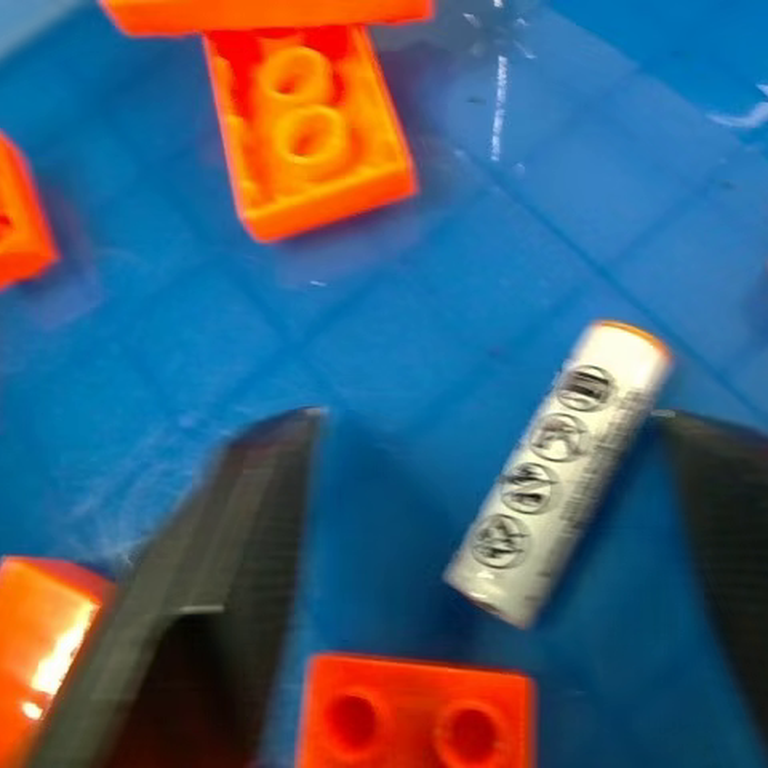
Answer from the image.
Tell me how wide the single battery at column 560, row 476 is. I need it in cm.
1.4 cm.

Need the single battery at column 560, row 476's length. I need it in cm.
5.0 cm.

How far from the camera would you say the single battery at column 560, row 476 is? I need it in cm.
9.5 cm.

